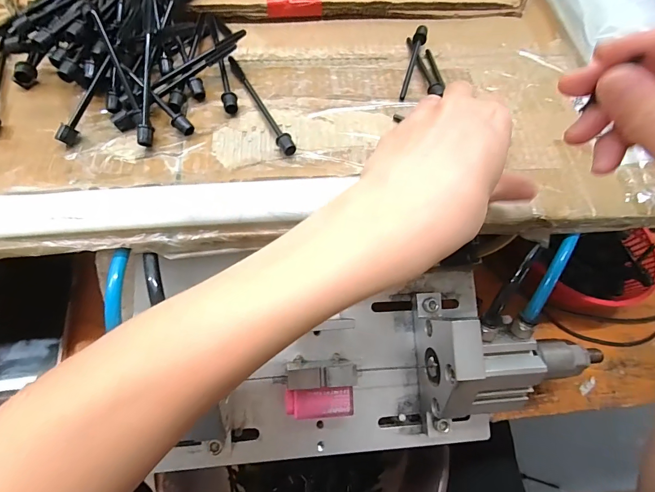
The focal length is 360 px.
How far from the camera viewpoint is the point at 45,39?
228 millimetres

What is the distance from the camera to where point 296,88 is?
0.264 metres

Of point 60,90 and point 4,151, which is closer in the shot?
point 4,151

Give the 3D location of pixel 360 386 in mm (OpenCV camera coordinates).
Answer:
(26, 111, 281)

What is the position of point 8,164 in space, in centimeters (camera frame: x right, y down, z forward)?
(-20.1, -5.1, 22.4)

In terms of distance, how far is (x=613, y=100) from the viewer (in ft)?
0.463

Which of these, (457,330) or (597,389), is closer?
(457,330)

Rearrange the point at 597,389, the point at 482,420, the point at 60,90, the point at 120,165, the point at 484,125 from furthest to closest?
the point at 597,389
the point at 482,420
the point at 60,90
the point at 120,165
the point at 484,125

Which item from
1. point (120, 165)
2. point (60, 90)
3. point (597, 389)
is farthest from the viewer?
point (597, 389)

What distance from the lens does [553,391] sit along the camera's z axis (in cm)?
32.1

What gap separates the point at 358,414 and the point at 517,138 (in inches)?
9.38

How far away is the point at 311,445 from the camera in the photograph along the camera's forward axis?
0.884ft

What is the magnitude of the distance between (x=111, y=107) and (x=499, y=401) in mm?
337

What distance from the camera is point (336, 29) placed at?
298 mm

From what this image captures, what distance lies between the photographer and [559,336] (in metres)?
0.345

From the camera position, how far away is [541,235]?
23.1cm

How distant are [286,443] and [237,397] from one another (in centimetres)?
5.1

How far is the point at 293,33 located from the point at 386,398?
307mm

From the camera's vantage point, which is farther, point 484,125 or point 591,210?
point 591,210

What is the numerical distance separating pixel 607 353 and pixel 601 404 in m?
0.048

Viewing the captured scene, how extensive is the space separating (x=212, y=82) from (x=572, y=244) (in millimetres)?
278

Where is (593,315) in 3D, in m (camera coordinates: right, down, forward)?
(0.264, 0.069, 0.351)

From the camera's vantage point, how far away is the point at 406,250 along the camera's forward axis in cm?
13.2
